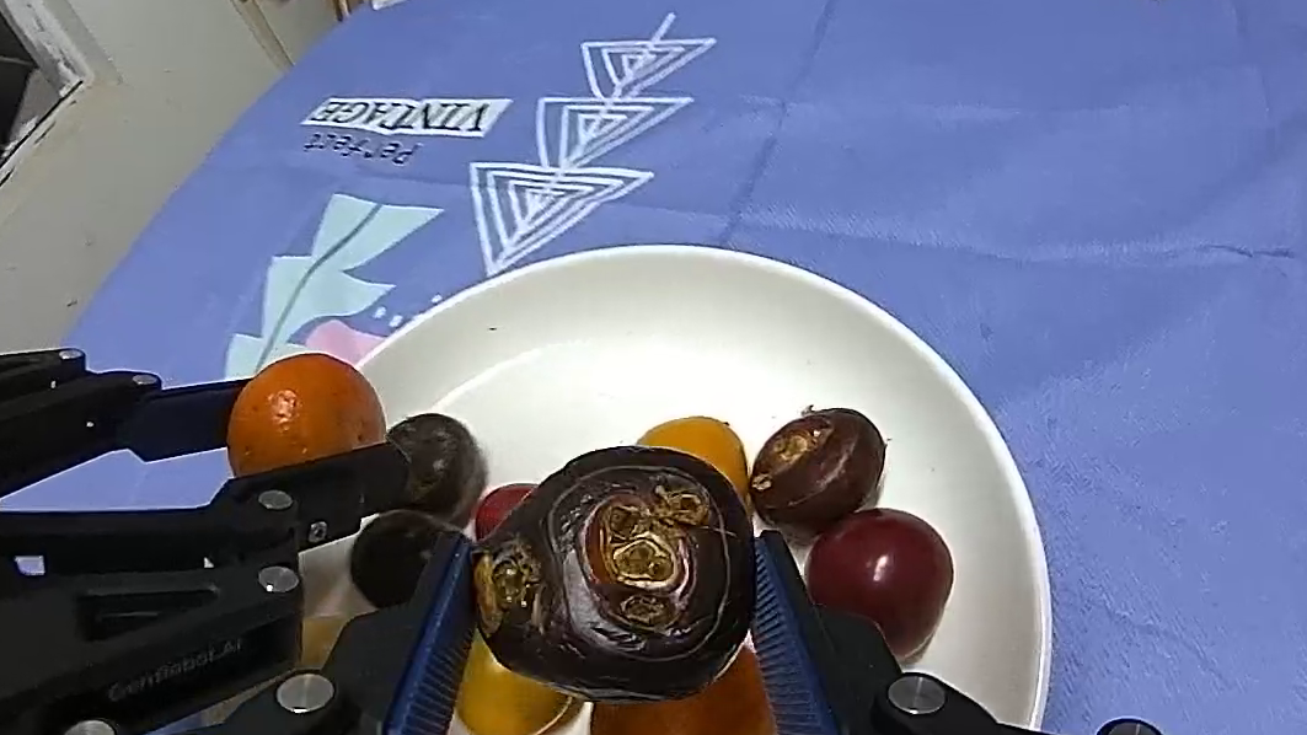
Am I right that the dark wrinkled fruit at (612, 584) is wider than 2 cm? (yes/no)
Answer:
yes
